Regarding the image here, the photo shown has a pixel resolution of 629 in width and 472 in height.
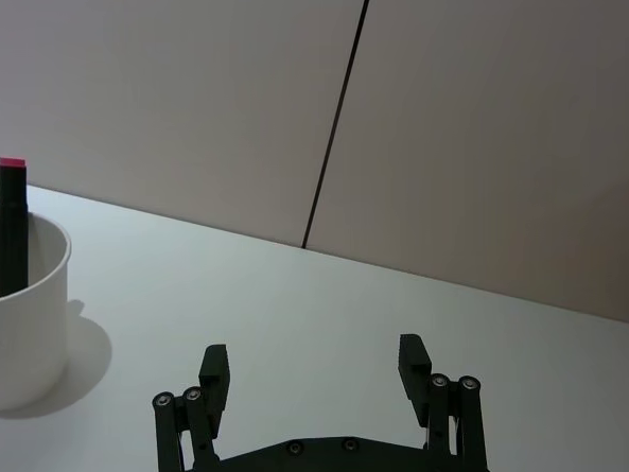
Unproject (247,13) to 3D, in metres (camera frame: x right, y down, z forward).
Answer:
(-0.055, -0.185, 0.340)

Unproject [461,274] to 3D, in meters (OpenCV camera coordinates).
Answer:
(0.162, 0.042, 0.465)

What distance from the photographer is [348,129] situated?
0.386 m

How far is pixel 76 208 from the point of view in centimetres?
44.1

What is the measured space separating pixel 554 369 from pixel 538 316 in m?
0.069

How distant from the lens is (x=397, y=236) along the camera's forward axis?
44.6cm

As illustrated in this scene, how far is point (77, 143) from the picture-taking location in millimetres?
425

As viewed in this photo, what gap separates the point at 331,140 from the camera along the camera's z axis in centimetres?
39.5

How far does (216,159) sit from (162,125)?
0.061 metres

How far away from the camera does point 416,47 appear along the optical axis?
1.112ft

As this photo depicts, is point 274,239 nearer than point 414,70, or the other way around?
point 414,70

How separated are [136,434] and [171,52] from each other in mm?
309

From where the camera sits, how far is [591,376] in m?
0.408

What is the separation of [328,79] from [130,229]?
253mm

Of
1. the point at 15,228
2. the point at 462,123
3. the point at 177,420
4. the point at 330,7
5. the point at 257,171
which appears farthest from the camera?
the point at 257,171

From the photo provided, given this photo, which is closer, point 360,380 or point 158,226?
point 360,380

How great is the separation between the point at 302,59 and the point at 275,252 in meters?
0.198

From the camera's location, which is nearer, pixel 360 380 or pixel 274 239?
pixel 360 380

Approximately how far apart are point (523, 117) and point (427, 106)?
0.265 feet

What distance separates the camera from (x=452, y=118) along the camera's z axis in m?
0.367

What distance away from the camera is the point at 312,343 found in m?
0.367

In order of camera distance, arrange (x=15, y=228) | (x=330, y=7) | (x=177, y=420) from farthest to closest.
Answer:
(x=330, y=7) > (x=15, y=228) > (x=177, y=420)

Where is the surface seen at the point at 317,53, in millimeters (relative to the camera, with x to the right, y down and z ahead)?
(3, -155, 352)
